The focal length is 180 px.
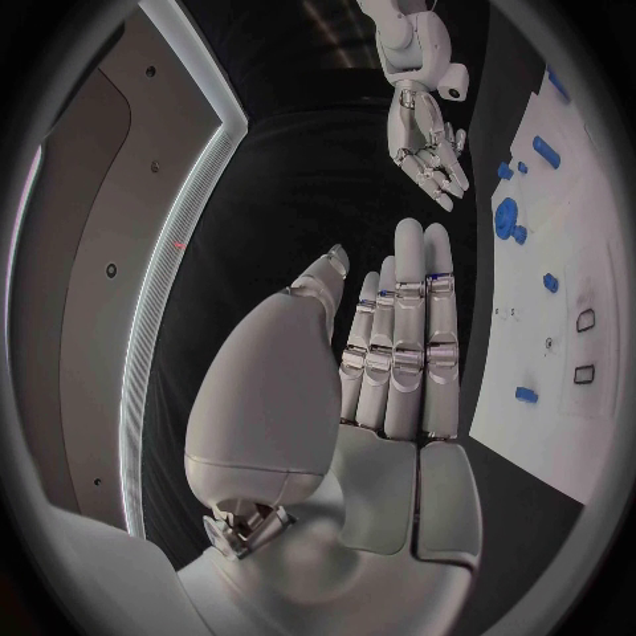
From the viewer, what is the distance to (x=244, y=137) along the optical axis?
1.061 meters

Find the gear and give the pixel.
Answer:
(506, 215)

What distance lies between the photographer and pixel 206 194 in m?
0.971

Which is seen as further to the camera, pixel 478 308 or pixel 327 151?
pixel 327 151

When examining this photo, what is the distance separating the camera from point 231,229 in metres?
0.810

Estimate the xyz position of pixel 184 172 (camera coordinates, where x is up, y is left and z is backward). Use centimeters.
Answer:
(77.2, 89.4, -84.0)

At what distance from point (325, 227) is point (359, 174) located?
256mm

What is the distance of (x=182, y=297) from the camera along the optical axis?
2.757 ft

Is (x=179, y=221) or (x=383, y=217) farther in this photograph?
(x=179, y=221)

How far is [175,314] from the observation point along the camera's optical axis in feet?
2.734

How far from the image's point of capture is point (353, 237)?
2.011 ft

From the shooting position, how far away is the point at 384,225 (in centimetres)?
61.0

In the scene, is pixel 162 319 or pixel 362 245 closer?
pixel 362 245

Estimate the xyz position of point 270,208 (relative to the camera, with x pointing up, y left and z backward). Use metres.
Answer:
(0.405, 0.228, -0.754)

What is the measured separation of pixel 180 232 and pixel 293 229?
829 mm

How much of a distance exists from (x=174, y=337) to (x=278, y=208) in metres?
0.776

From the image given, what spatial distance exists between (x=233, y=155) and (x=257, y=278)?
97.1cm

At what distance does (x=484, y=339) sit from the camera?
211 mm
